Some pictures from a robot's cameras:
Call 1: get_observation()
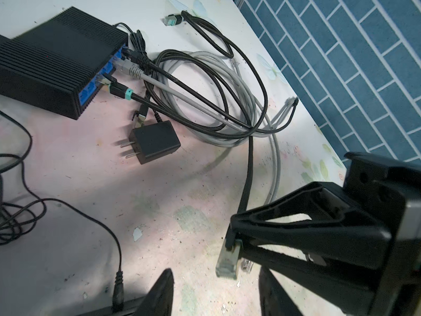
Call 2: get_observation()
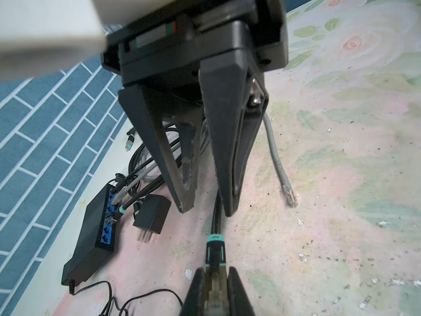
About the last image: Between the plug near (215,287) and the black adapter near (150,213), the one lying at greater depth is the black adapter.
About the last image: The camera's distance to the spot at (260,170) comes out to 23.1 cm.
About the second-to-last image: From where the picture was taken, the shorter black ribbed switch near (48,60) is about 17.5 cm away.
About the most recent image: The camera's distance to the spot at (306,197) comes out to 18.3 cm.
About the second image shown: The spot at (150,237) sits 26.4 cm from the camera.
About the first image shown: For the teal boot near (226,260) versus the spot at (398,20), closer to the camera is the teal boot near (226,260).
